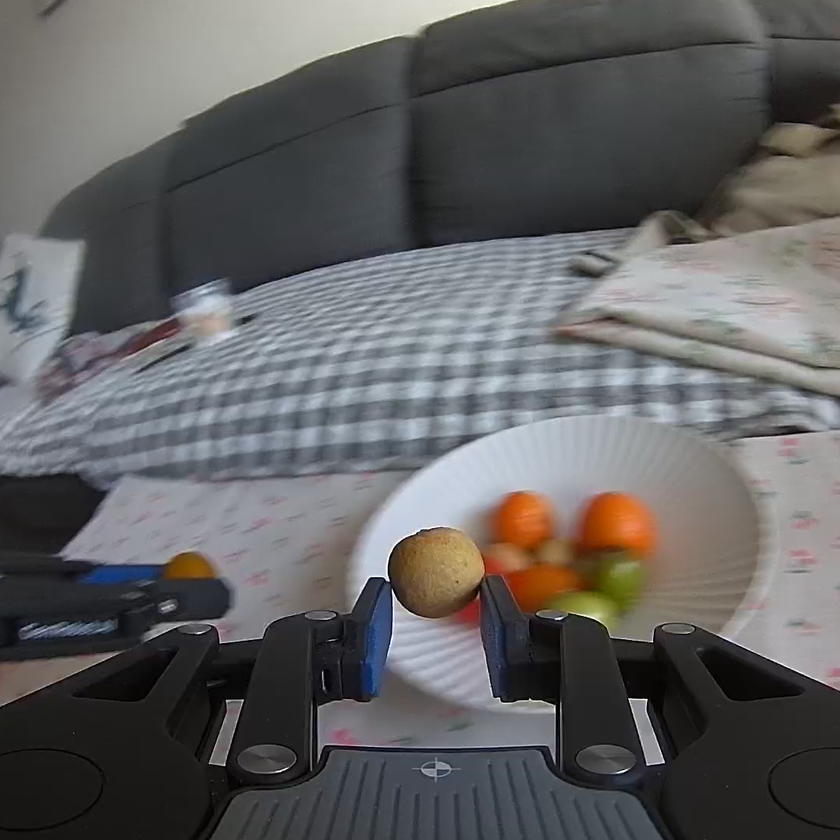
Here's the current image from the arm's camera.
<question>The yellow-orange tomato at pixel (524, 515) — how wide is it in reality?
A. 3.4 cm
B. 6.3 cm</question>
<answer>A</answer>
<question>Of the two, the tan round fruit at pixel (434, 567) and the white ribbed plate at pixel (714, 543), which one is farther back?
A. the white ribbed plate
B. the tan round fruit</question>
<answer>A</answer>
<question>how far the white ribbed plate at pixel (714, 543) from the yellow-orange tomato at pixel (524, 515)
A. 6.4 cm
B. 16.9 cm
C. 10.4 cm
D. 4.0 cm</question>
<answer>C</answer>
